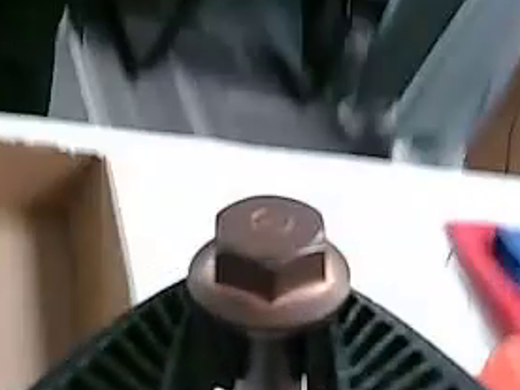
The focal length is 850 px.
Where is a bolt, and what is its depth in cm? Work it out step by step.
Location: (266, 249)
Edges: (215, 248), (325, 248)
Size in pixels = 325 - 215 = 110 px
True size ≈ 1.5 cm
Distance = focal length · true size / size in pixels = 850 · 1.5 / 110 = 11.6 cm
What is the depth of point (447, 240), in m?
0.615
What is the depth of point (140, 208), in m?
0.499
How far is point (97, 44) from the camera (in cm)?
178.7
